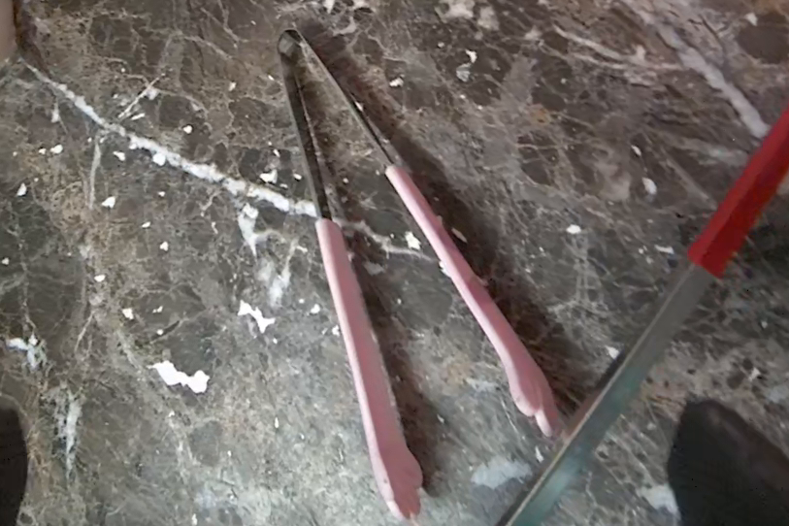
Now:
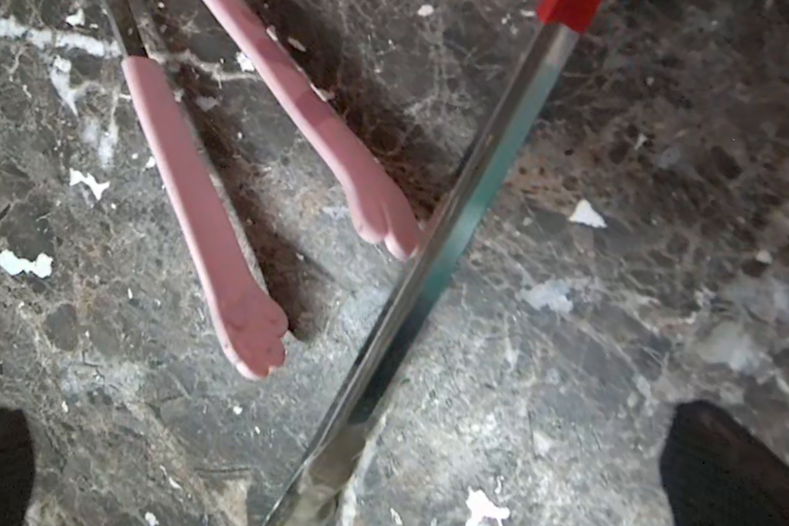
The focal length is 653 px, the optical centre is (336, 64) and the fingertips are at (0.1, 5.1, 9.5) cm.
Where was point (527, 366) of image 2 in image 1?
out of view
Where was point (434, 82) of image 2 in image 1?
[576, 290]
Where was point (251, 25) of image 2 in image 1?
[430, 213]
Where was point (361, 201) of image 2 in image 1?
[519, 379]
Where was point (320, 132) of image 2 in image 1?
[486, 313]
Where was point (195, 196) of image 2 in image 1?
[363, 346]
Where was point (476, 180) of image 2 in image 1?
[619, 382]
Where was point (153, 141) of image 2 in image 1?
[336, 291]
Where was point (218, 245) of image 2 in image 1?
[377, 393]
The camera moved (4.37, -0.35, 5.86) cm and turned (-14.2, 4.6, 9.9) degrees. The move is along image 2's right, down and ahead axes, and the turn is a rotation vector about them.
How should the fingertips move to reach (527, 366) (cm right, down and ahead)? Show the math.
Match in image 1: out of view, so can't triangulate
Estimated depth ≈ 17.2 cm
Right of the camera ≈ 5.0 cm
Down from the camera ≈ 7.4 cm
From the fingertips = (right, down, depth) − fingertips = (5.0, 7.4, 17.2) − (0.1, 5.1, 9.5) = (4.9, 2.3, 7.7) cm
If I closed now, would that point be between the fingertips? no
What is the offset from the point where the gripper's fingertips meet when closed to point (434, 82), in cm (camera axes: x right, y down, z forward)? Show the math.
Match in image 1: (576, 290)
Lens distortion: small
With the camera's turn undone = (576, 290) rotated by (14.2, -4.6, -9.9) degrees = (528, 81)
Shift in x = 528 − 434 = 94 px
Pixels from centre = 528 − 336 = 192 px
Depth = (focal length × move right − pixels from centre × move ahead) / shift = (653 × 4.37 − 192 × 5.86) / 94 = (2853.61 − 1125.12) / 94 = 1728.49 / 94 = 18.4 cm
Right of the camera = (x − centre x) × depth / focal length = (434 − 336) × 18.4 / 653 = 2.8 cm
Down from the camera = (y − centre y) × depth / focal length = (82 − 64) × 18.4 / 653 = 0.5 cm
From the fingertips = (right, down, depth) − fingertips = (2.8, 0.5, 18.4) − (0.1, 5.1, 9.5) = (2.7, -4.6, 8.9) cm
If I closed now, would that point be between the fingertips? no
